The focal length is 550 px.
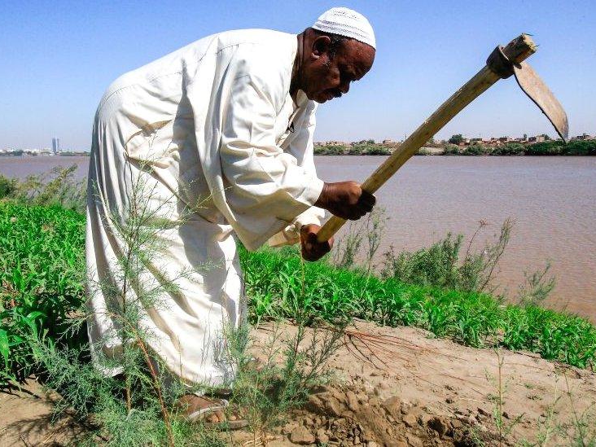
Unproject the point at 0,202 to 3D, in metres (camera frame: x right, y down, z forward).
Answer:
(-5.28, -0.38, 9.69)

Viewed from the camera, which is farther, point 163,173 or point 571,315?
point 571,315

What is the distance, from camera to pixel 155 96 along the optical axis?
7.38ft

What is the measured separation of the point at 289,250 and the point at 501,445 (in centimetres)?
396

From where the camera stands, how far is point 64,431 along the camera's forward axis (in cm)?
227

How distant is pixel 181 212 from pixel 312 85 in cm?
77

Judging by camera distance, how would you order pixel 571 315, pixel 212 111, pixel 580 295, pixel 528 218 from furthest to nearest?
1. pixel 528 218
2. pixel 580 295
3. pixel 571 315
4. pixel 212 111

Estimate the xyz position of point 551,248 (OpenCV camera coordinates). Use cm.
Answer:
(422, 42, 931)

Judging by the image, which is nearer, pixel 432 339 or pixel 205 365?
pixel 205 365

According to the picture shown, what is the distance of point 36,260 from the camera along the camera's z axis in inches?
169

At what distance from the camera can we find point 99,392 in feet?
6.42

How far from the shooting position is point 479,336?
395 centimetres

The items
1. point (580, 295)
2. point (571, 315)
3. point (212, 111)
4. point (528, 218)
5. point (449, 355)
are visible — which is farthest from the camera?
point (528, 218)

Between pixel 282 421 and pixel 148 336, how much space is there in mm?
681

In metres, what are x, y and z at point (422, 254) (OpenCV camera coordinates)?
(1.51, 0.37, 6.74)

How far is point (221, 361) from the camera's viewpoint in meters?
2.44

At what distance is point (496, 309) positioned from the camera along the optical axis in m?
4.71

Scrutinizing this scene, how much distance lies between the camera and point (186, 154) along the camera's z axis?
230cm

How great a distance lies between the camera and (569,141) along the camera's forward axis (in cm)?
233

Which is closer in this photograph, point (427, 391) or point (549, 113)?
point (549, 113)

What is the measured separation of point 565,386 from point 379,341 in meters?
1.07

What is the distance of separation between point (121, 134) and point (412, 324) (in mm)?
2636

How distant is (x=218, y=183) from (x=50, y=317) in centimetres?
137
